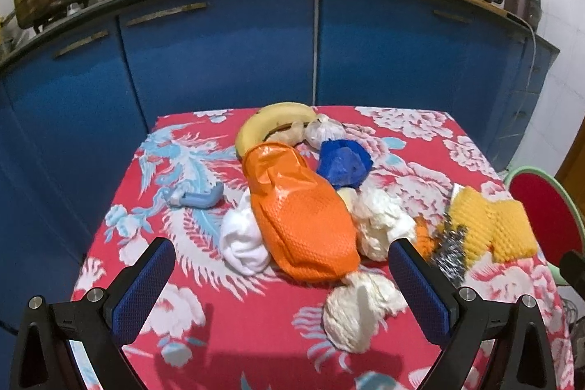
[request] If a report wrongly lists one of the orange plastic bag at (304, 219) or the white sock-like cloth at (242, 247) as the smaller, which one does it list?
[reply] The orange plastic bag.
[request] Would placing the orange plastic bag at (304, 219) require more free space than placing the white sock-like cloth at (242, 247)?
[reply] Yes.
